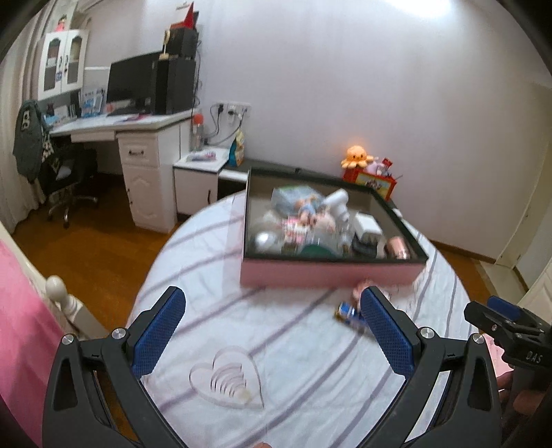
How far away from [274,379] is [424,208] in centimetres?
191.4

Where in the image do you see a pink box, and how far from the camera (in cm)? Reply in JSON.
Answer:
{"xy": [328, 272], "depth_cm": 24.5}

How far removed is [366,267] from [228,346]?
0.611 ft

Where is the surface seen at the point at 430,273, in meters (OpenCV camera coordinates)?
(0.303, 0.089, 0.314)

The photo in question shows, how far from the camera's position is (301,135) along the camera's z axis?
4.404 feet

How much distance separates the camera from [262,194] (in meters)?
0.423

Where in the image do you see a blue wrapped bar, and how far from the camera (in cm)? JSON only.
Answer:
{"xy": [347, 312], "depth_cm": 22.6}

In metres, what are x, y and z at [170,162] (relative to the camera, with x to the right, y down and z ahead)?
(-0.596, -0.381, 1.122)

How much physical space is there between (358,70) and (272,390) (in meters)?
1.562

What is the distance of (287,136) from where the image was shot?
136.1 centimetres

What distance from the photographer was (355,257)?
0.788ft

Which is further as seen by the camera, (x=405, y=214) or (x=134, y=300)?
(x=405, y=214)

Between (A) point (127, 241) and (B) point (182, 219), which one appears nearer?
(A) point (127, 241)

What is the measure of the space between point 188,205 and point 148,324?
136.0cm

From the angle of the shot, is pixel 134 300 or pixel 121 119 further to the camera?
pixel 121 119

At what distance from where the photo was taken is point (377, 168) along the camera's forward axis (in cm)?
123.2

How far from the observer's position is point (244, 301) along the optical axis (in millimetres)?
232

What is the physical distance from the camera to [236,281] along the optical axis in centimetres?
25.2

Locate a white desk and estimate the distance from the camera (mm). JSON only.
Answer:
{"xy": [138, 128], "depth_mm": 869}

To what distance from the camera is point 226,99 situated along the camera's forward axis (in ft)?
4.083
